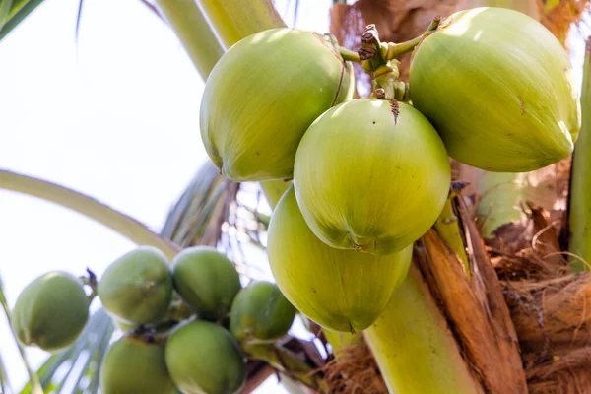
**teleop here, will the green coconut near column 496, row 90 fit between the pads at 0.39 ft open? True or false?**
false

